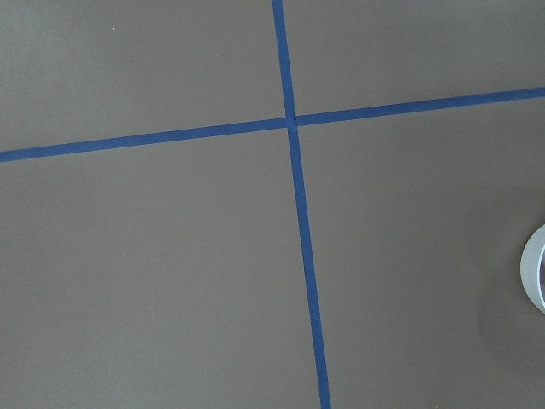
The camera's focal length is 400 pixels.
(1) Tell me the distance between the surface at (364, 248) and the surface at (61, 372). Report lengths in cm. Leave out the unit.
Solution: 31.7
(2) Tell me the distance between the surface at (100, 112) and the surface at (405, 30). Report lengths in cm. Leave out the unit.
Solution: 30.6
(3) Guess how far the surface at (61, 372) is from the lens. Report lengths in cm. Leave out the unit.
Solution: 38.3
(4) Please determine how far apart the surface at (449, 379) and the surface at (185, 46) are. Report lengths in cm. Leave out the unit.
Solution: 41.0
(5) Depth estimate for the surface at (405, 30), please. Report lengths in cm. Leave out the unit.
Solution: 38.3
